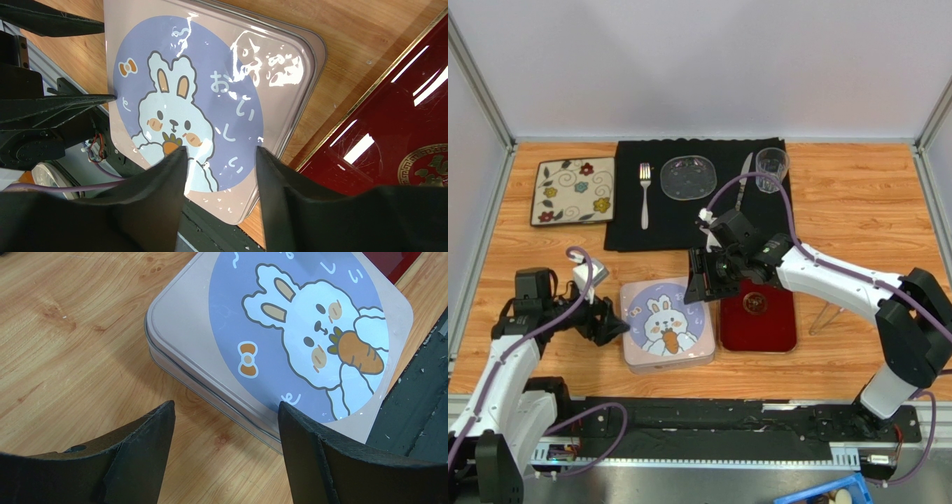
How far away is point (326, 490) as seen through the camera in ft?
0.250

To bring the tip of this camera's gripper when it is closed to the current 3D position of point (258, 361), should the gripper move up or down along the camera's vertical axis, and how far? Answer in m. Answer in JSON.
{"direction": "up", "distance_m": 0.031}

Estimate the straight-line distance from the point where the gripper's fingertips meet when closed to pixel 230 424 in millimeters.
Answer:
66

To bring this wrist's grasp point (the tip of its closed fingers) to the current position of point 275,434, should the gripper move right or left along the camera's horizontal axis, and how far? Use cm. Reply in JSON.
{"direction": "right", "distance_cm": 3.4}

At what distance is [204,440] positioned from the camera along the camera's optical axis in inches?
7.98

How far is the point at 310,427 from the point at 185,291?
0.108 metres

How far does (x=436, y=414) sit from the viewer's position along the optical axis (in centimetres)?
28.5

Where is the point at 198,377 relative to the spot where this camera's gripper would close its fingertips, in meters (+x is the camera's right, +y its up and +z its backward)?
(-0.018, 0.020, 0.004)

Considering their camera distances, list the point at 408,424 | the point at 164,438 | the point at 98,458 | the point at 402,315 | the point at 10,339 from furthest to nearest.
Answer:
the point at 408,424 → the point at 402,315 → the point at 10,339 → the point at 164,438 → the point at 98,458

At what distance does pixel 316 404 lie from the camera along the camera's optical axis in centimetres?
16.5

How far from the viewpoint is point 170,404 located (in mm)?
138

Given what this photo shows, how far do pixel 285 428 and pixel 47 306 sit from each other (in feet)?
0.660

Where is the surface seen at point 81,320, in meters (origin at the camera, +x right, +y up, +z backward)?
(-0.119, 0.049, -0.184)

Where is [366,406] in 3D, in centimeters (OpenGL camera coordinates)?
(11.2, -2.1, -18.0)

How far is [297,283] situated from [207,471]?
174mm

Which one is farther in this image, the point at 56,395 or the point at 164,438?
the point at 56,395

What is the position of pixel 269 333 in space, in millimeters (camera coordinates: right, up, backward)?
(30, 33, -160)

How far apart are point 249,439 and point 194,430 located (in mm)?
54

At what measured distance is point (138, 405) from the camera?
19.0 cm

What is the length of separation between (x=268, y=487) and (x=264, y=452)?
0.033 metres

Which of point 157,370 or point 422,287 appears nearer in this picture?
point 157,370

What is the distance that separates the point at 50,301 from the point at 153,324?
0.111m

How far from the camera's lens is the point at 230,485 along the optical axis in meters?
0.205

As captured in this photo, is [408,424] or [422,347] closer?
[408,424]

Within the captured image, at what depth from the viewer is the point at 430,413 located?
0.931ft

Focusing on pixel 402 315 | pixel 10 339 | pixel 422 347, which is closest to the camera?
pixel 10 339

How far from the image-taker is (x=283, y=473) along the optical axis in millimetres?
222
